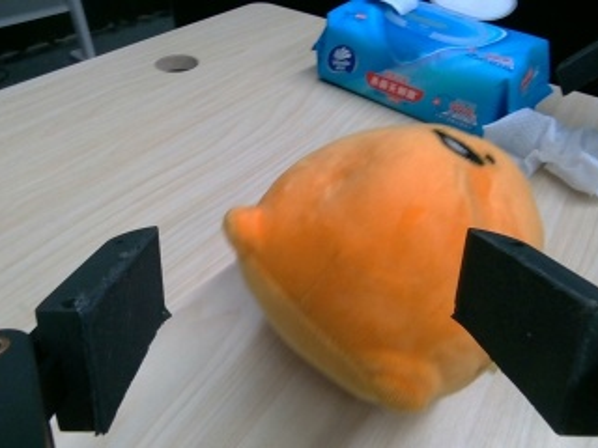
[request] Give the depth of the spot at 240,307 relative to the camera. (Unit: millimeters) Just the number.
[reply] 234
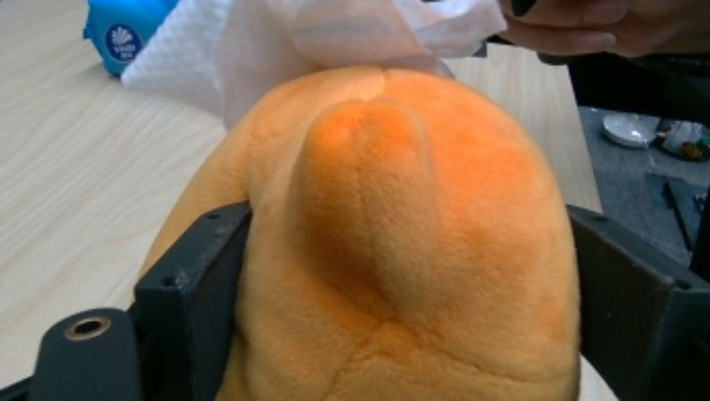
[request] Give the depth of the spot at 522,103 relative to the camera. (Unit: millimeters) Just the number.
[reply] 347
